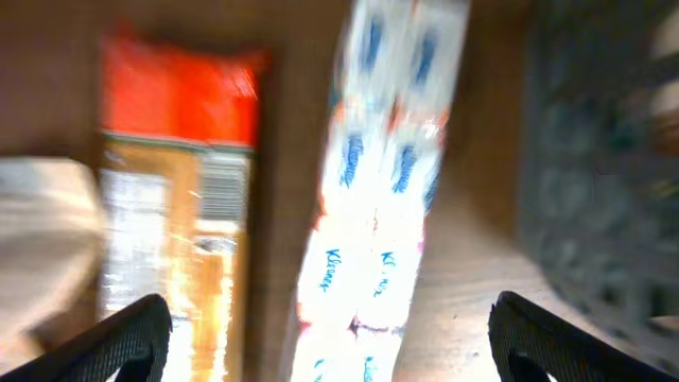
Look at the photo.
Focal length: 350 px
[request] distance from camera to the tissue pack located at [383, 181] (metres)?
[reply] Approximately 0.159 metres.
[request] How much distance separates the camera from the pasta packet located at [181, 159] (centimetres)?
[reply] I'd estimate 18.4 centimetres.
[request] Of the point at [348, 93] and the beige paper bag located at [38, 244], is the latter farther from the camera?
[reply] Yes.
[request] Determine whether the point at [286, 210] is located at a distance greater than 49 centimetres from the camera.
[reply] No.
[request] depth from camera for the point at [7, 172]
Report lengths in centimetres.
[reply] Estimated at 19.5 centimetres.
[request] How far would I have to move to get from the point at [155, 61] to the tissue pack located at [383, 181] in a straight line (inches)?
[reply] 5.2 inches
